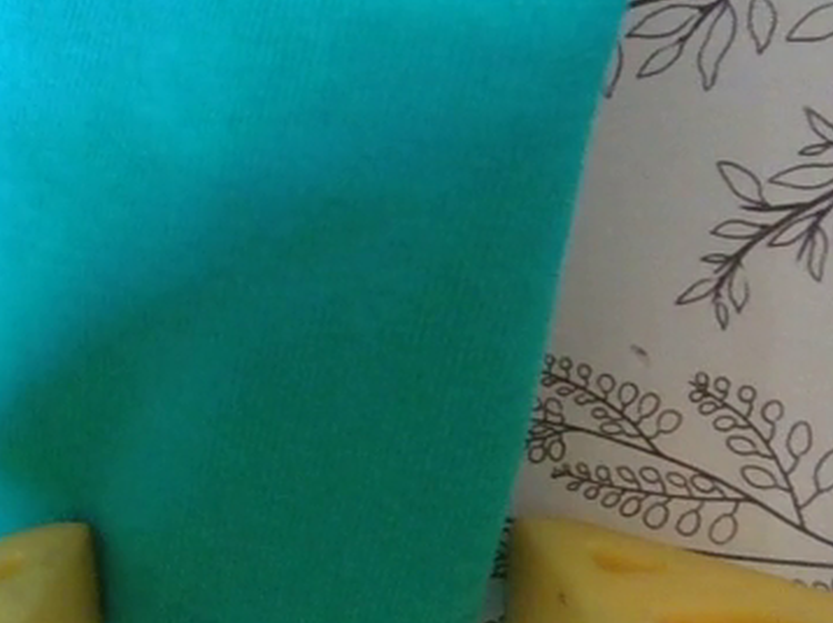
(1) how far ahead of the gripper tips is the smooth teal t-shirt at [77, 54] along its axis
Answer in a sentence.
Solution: Along the gripper's pointing direction, the smooth teal t-shirt at [77, 54] lies ahead of the fingertips by 0.008 meters.
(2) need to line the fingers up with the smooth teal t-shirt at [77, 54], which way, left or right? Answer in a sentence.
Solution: The smooth teal t-shirt at [77, 54] is positioned to the gripper's left.
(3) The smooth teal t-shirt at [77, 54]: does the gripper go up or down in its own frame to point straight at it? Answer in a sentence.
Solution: In the gripper's frame, pointing straight at the smooth teal t-shirt at [77, 54] requires the gripper to move up.
